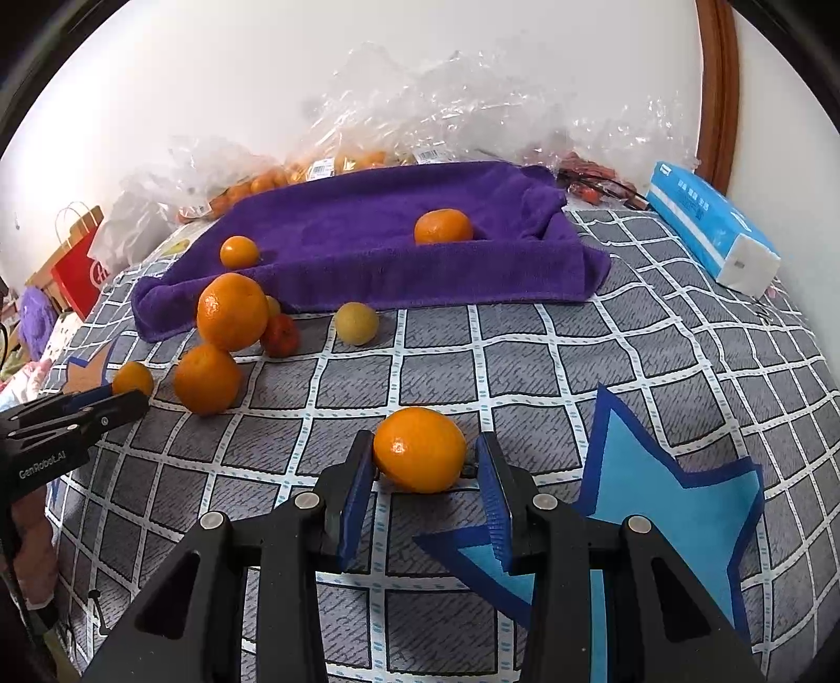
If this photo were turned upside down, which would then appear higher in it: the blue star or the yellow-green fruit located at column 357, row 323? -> the blue star
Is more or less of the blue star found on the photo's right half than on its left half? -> more
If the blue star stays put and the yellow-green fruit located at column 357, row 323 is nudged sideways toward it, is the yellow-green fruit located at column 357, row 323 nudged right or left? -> right
